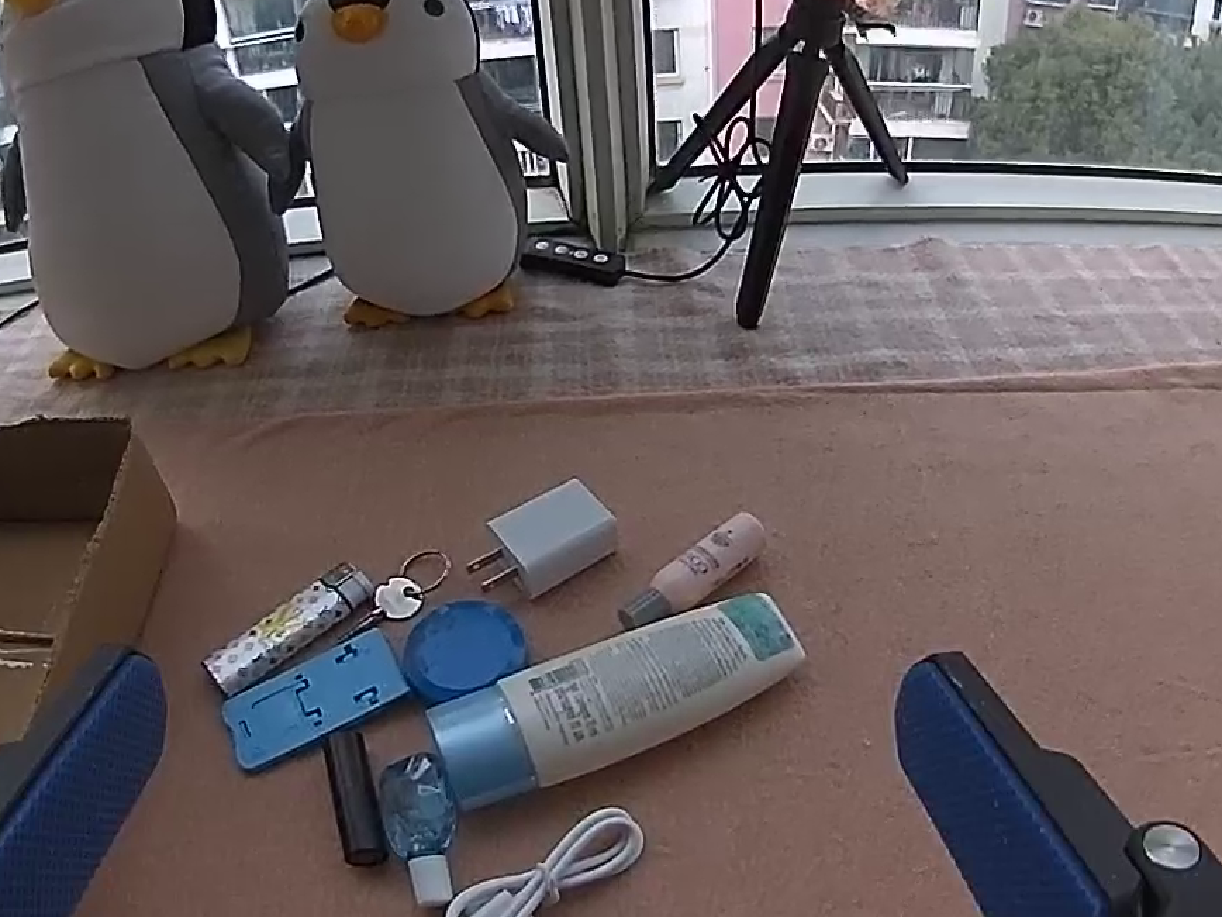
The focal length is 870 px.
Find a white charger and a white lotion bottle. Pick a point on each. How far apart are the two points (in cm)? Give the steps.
White charger: pixel (558, 533), depth ≈ 36.6 cm
White lotion bottle: pixel (565, 717), depth ≈ 29.3 cm
Gap in the image plane ≈ 5.6 cm
Depth gap = 36.6 - 29.3 = 7.3 cm
Distance = sqrt(gap in the image plane^2 + depth gap^2) = sqrt(5.6^2 + 7.3^2) = 9.2 cm
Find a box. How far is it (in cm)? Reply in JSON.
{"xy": [2, 552], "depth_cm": 40.7}
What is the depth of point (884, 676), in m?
0.32
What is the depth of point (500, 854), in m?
0.28
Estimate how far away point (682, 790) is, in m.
0.29
